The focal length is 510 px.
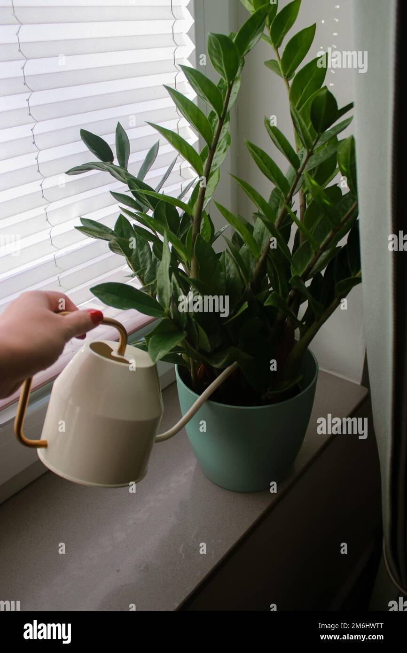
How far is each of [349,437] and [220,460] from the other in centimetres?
42

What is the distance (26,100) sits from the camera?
0.66 meters

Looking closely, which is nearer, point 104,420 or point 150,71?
point 104,420

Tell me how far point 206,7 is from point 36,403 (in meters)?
0.72

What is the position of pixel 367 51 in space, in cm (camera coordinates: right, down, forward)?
(15, -24, 45)

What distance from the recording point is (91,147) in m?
0.64

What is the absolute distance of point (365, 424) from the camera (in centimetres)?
106

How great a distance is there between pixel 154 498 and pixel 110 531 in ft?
0.29

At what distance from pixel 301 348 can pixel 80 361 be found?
294mm

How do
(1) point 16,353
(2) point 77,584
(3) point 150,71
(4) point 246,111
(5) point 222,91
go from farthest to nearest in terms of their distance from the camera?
(4) point 246,111 > (3) point 150,71 > (2) point 77,584 > (5) point 222,91 > (1) point 16,353

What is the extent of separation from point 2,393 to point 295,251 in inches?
14.6

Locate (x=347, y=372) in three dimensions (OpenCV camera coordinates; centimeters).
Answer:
(30, 10, 107)

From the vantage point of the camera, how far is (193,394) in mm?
658

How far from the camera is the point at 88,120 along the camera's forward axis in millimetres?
749

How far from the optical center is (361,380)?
105cm

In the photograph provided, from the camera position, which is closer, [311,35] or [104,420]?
[104,420]

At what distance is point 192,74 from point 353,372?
72 cm

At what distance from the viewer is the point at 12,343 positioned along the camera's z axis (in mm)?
463

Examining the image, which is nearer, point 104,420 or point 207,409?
point 104,420

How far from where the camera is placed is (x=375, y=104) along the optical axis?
1.46ft

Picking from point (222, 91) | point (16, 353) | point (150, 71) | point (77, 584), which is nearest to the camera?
point (16, 353)

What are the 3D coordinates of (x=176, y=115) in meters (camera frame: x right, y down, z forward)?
(-0.05, -0.37, 0.90)

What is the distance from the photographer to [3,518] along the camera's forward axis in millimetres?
794
